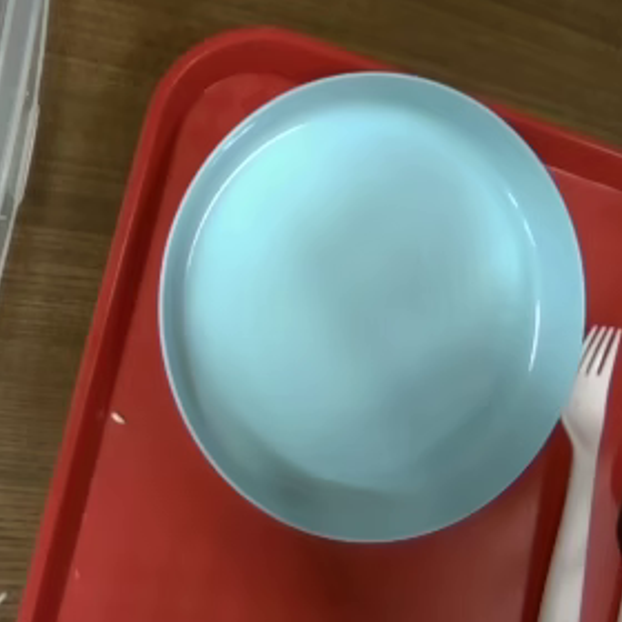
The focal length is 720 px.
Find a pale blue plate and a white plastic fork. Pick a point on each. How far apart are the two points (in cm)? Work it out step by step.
Pale blue plate: at (376, 296), depth ≈ 30.4 cm
White plastic fork: at (583, 416), depth ≈ 32.7 cm
Gap in the image plane ≈ 11.3 cm
Depth gap = 32.7 - 30.4 = 2.3 cm
Distance = √(gap in the image plane² + depth gap²) = √(11.3² + 2.3²) = 11.5 cm
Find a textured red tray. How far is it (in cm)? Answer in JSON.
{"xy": [165, 560], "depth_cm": 27.6}
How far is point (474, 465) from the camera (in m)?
0.30
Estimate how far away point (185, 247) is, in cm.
27.5
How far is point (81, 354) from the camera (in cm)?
27.4
